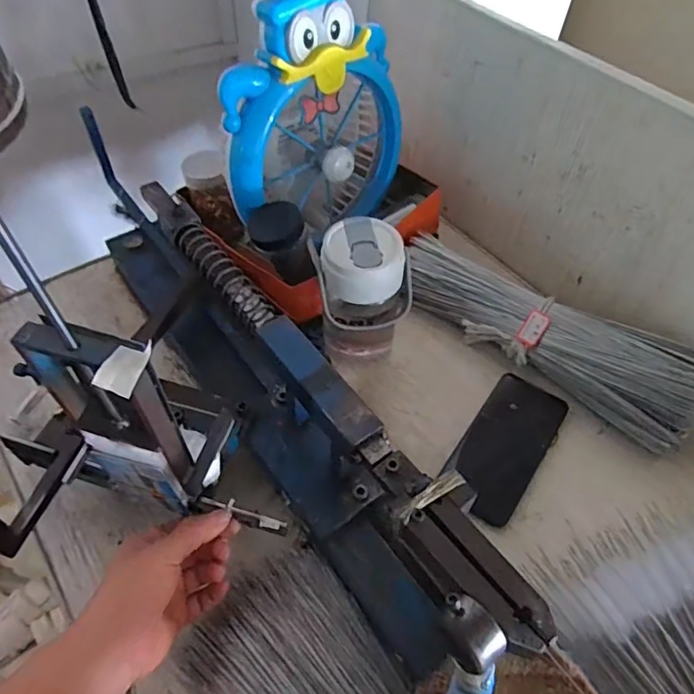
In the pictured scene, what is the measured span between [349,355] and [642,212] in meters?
0.333

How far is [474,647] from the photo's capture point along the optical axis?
289 mm

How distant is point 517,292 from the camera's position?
57.7 cm

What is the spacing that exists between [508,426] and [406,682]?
0.254 m

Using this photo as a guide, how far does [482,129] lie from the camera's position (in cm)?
63.8

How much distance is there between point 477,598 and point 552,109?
483 mm

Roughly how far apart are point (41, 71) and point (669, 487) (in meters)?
0.943

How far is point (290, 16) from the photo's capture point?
481 millimetres

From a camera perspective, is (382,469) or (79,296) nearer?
(382,469)

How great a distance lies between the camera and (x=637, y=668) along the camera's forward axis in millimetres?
380

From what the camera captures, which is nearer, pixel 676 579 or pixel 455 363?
pixel 676 579

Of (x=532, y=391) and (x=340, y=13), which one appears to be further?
(x=532, y=391)

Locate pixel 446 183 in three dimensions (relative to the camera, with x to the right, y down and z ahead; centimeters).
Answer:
(13.6, -22.1, 72.3)

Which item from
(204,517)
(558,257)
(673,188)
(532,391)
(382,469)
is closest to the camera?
(382,469)

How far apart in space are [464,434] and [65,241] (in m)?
0.836

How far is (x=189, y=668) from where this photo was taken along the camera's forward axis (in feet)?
1.366

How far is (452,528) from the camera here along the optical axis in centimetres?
33.5

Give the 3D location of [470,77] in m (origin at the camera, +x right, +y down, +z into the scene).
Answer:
(0.145, -0.313, 0.620)

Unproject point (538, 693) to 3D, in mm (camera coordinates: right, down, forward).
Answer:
(135, 244, 368)

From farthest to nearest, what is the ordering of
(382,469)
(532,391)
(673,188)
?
(532,391) → (673,188) → (382,469)

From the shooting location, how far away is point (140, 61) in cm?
84.2

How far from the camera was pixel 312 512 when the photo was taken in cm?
45.3

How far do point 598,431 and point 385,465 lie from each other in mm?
302
